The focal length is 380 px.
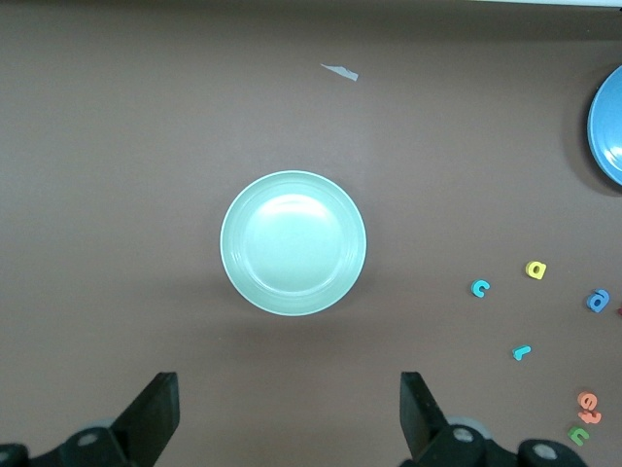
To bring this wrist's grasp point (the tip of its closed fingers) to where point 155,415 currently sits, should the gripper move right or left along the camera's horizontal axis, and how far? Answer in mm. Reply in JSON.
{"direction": "left", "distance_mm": 44}

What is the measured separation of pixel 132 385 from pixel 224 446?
0.524 feet

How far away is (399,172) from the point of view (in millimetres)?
539

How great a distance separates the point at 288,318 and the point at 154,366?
0.666 feet

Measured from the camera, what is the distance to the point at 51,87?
0.505 metres

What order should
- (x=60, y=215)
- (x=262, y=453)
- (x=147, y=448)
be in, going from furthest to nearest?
(x=262, y=453)
(x=60, y=215)
(x=147, y=448)

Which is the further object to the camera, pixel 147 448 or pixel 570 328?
pixel 570 328

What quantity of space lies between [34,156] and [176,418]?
0.517m

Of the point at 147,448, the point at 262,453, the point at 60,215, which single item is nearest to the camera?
the point at 147,448

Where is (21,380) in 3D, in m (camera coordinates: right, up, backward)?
(-0.411, -0.201, -0.525)

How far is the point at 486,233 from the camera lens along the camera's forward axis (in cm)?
55.2

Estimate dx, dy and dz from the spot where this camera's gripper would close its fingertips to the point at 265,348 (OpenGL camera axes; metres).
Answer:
(-0.059, -0.098, -0.379)

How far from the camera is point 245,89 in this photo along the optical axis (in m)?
0.520

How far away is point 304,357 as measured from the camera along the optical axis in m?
0.547

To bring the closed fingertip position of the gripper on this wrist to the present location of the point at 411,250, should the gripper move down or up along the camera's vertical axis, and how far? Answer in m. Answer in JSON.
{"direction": "up", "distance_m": 0.044}

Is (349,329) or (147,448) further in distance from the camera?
(349,329)

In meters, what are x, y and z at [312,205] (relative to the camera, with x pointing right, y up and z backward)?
(-0.002, 0.044, -0.526)

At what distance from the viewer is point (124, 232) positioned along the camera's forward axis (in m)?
0.522

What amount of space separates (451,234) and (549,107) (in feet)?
0.773

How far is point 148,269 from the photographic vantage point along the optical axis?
1.728ft

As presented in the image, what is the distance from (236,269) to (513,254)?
1.328 ft

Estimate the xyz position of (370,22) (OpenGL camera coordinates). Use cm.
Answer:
(7.9, 30.1, -52.4)

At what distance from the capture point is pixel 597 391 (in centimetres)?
57.6

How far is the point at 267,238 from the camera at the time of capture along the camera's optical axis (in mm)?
526

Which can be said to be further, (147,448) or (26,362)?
(26,362)

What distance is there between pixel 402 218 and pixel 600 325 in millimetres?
351

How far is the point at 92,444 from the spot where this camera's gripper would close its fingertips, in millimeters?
81
